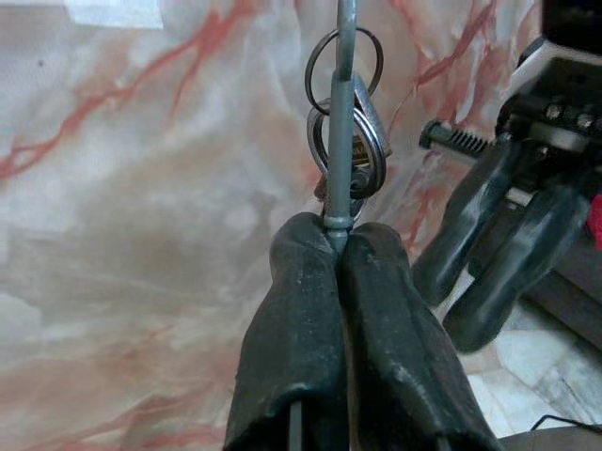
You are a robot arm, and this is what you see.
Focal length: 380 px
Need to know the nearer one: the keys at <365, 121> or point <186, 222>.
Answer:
It's the keys at <365, 121>.
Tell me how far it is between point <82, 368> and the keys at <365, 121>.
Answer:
About 23.4 cm.
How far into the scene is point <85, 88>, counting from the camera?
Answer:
The depth is 16.1 cm.
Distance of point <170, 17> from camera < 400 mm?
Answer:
yes
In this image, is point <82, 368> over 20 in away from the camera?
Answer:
no
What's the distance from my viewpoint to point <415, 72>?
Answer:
The camera is 29.0 cm from point <415, 72>.
